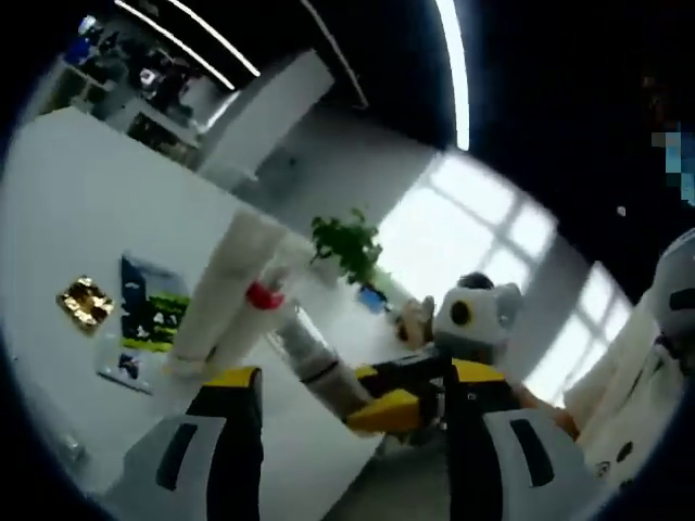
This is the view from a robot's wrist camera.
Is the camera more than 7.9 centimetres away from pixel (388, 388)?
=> Yes.
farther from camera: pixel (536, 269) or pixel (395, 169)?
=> Pixel (395, 169).
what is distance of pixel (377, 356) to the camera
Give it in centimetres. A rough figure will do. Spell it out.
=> Sixty-six centimetres.
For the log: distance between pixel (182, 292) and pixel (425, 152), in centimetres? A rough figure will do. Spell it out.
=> Three hundred seven centimetres.
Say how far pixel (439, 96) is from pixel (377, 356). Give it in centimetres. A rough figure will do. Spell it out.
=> Two hundred ninety-seven centimetres.
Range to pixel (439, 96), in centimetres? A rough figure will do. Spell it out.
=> Two hundred twenty centimetres.
